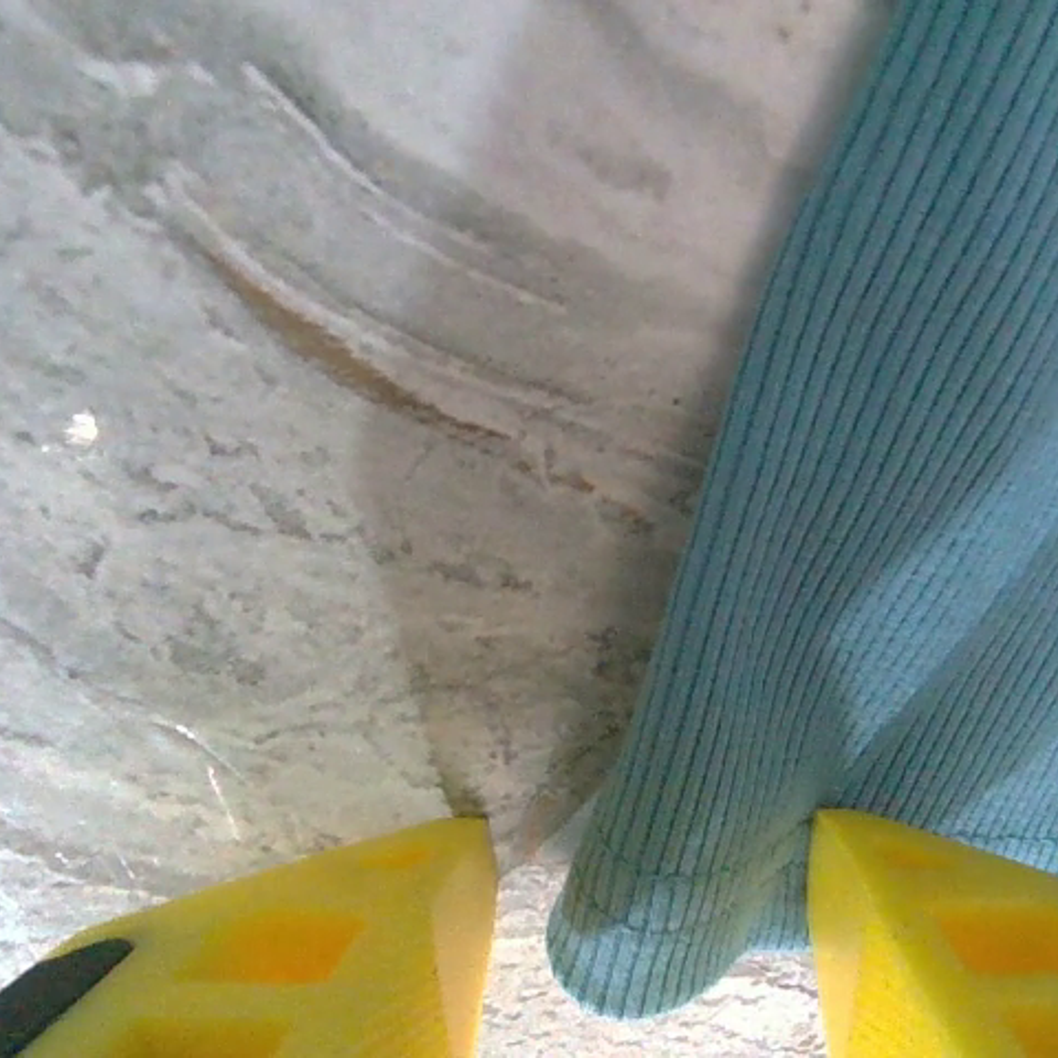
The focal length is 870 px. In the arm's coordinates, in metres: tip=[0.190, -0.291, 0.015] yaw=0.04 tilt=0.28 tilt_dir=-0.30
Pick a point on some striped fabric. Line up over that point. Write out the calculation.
Striped fabric: pixel (1003, 589)
Where the gripper would land: (646, 855)
Offset right in the picture: about 0.034 m
Offset up in the picture: about 0.031 m
Picture right, in the arm's axes = (cos(yaw), sin(yaw)) = (cos(0.04), sin(0.04)) = (0.999, 0.040)
Picture up, in the arm's axes = (-sin(yaw), cos(yaw)) = (-0.040, 0.999)
Move = offset right * picture right + offset up * picture up = 0.034 * (0.999, 0.040) + 0.031 * (-0.040, 0.999) = (0.033, 0.032) m
Goal = tip + move = (0.190, -0.291) + (0.033, 0.032) = (0.223, -0.259) m
Distance to move = sqrt(0.033^2 + 0.032^2) = 0.046 m
Lined up already (within 0.02 m)? 0.046 >= 0.02, so no
